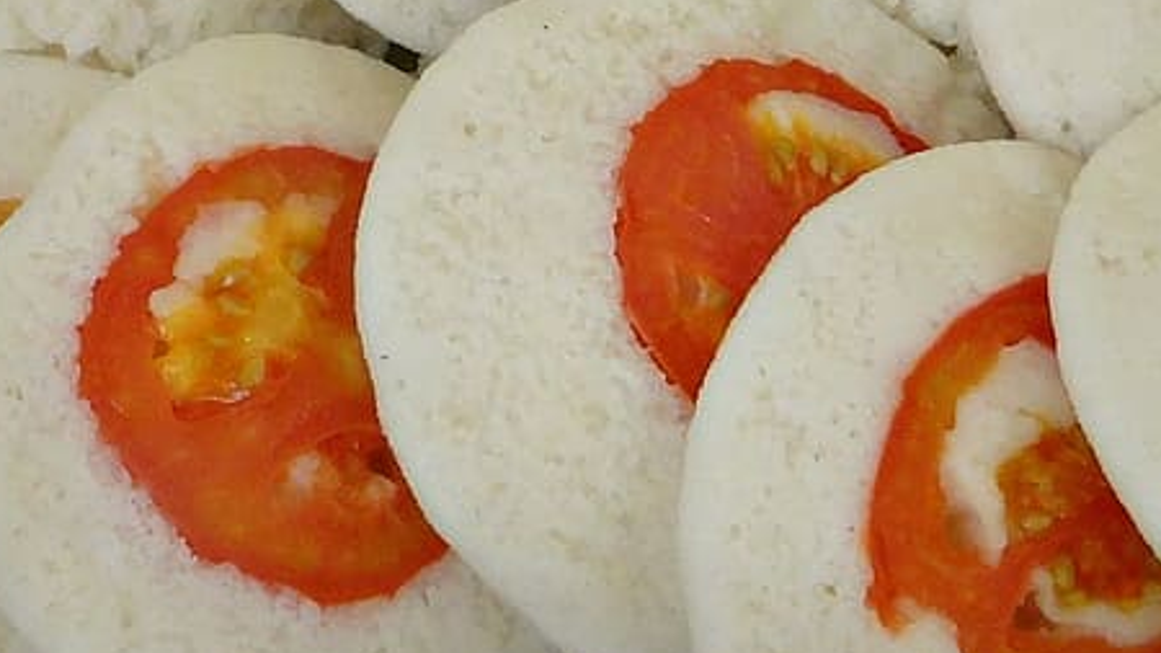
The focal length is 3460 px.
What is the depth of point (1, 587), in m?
0.39
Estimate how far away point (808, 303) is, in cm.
39.0
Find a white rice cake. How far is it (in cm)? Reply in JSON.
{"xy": [550, 277], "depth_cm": 40.3}
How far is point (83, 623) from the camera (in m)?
0.39
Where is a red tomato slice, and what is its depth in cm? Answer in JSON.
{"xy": [256, 378], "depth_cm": 40.6}
